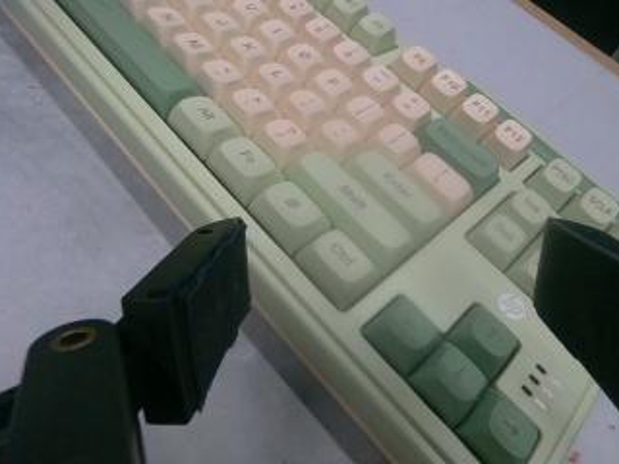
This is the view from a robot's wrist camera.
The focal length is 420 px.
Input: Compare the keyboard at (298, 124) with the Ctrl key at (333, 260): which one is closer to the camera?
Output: The Ctrl key.
